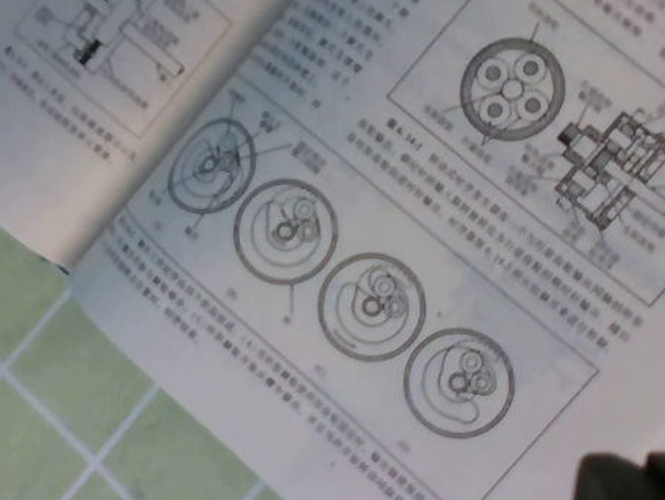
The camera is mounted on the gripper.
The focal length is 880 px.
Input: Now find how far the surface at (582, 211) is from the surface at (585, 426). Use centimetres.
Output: Close to 6.0 cm.
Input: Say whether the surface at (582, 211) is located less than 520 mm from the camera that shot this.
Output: yes
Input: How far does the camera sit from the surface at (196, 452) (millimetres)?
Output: Approximately 296 mm.
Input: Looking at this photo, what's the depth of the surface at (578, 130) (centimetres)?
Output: 25.6 cm from the camera.
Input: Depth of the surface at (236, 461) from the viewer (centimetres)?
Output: Around 29.1 cm.
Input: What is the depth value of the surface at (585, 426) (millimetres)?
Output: 252 mm from the camera.
